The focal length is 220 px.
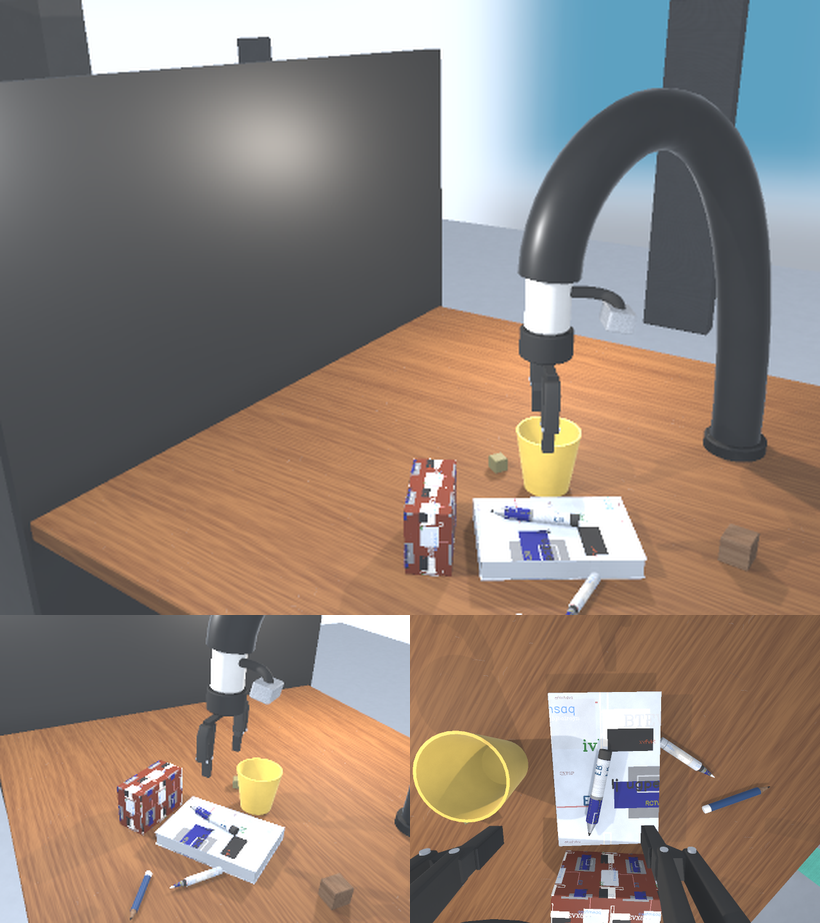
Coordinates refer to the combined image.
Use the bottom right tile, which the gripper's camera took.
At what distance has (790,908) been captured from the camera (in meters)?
1.414

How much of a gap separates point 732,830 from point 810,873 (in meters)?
1.297

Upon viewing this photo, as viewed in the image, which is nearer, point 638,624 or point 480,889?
point 638,624

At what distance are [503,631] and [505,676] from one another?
0.167ft

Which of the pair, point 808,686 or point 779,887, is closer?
point 808,686

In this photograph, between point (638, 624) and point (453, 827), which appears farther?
point (453, 827)

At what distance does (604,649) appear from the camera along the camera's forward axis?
26.7cm

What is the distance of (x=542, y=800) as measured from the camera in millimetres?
301

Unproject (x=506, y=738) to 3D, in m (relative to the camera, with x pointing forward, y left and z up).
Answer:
(0.284, 0.142, 0.040)

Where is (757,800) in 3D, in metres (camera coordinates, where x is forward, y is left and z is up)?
(0.312, -0.207, -0.045)

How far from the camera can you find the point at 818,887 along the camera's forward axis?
1390mm

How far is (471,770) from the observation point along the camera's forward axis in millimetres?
268

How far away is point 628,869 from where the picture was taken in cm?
28.4

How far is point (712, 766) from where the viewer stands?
300mm

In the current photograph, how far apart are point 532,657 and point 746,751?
0.308 m

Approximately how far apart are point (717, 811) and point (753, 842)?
0.077 m

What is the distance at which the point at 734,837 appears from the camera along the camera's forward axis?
32.2 cm
